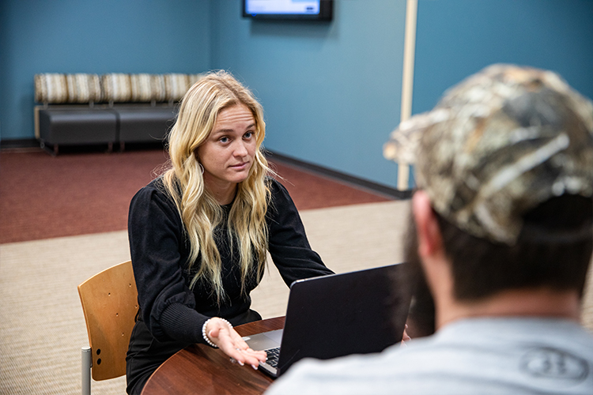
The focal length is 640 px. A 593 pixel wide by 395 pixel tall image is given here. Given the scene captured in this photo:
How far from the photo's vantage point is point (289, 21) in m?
7.51

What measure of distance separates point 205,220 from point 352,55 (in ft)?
17.0

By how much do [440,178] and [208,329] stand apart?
1008 mm

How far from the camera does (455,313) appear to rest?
580 millimetres

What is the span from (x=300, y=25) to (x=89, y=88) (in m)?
3.12

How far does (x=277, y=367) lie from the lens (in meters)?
1.26

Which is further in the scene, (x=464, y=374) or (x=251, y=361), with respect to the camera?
(x=251, y=361)

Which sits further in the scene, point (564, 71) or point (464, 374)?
point (564, 71)

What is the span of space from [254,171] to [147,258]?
0.44 meters

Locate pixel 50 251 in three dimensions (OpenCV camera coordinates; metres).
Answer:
(-1.74, 0.38, 4.49)

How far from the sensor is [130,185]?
6.62 meters

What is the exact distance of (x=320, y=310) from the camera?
3.90 feet

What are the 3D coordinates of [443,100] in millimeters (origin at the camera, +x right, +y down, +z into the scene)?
(137, -90, 591)

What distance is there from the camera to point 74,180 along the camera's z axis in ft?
22.3

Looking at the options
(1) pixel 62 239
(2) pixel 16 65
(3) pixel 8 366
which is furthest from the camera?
(2) pixel 16 65

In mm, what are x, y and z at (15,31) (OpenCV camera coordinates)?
(-3634, -2151, 8211)

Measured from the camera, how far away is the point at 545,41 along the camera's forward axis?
21.9 feet

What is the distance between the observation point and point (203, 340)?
1.46 metres

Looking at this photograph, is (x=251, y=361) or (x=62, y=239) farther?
(x=62, y=239)

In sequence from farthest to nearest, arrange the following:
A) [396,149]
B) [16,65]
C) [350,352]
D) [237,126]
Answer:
[16,65]
[237,126]
[350,352]
[396,149]

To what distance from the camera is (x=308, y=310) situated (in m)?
1.17

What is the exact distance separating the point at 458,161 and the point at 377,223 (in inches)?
195

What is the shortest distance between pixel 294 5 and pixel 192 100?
18.8 ft
